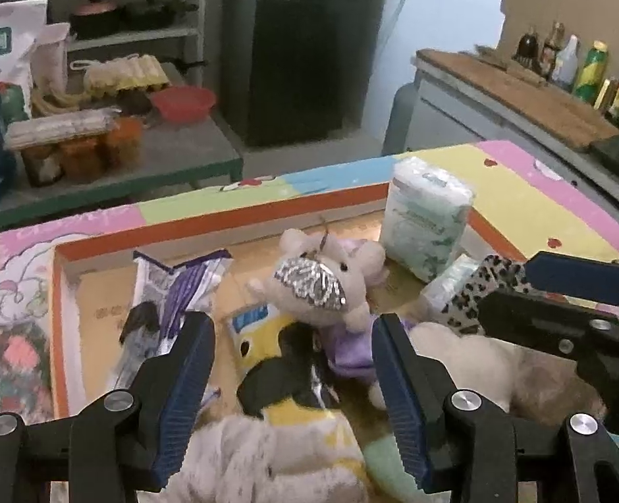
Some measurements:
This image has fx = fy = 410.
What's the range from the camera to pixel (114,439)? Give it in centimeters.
6.6 centimeters
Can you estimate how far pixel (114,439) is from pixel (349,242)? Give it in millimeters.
187 millimeters
